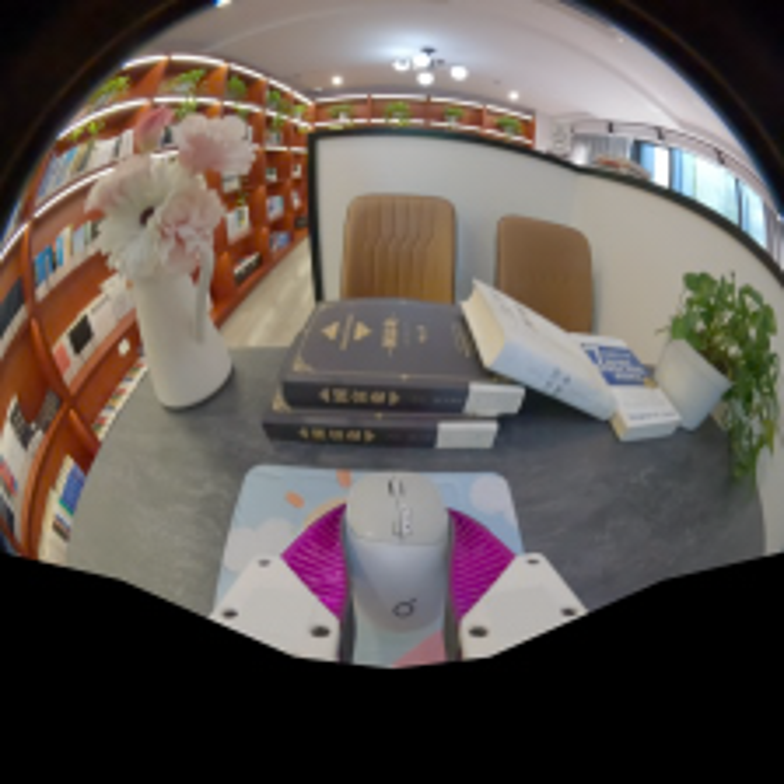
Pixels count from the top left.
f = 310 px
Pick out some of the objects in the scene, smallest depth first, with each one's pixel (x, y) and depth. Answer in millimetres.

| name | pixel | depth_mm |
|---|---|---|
| pink flower | [187, 222] | 189 |
| colorful mouse pad | [274, 505] | 249 |
| white book | [512, 341] | 264 |
| thick dark gray book | [281, 421] | 288 |
| white flower vase | [187, 355] | 306 |
| thick dark gray book | [397, 355] | 309 |
| white book | [642, 407] | 310 |
| brown leather chair | [540, 264] | 825 |
| brown leather chair | [400, 246] | 1029 |

